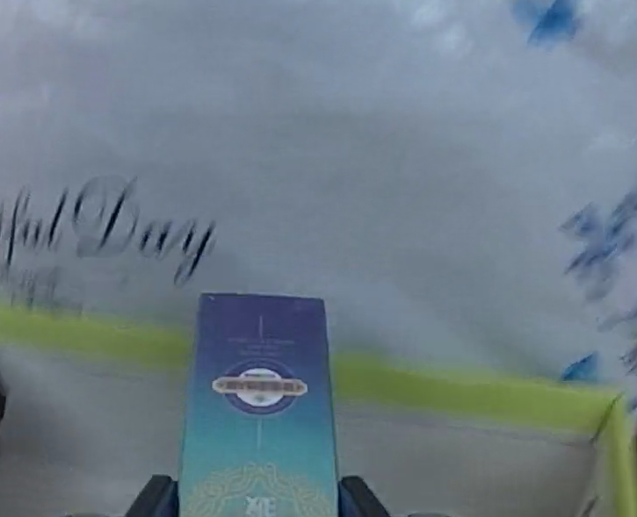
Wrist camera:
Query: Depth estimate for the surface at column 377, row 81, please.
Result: Around 7.0 inches.
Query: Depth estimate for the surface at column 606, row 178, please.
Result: Around 6.8 inches.
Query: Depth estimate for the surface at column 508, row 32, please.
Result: Around 6.5 inches.
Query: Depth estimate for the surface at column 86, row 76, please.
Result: Around 7.7 inches.
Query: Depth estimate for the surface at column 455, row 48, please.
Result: Around 6.7 inches.
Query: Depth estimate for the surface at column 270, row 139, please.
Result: Around 7.5 inches.
